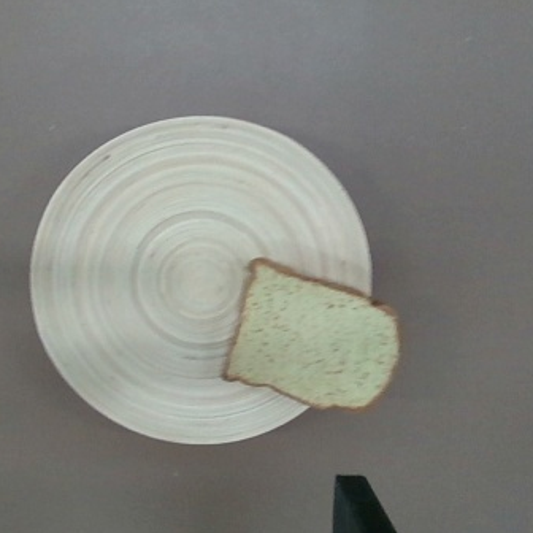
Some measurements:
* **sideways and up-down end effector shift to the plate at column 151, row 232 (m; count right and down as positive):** (-0.03, -0.05)
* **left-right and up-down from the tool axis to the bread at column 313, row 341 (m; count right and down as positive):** (0.11, 0.05)
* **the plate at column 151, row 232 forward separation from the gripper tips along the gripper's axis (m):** 0.40
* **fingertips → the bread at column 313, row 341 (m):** 0.39
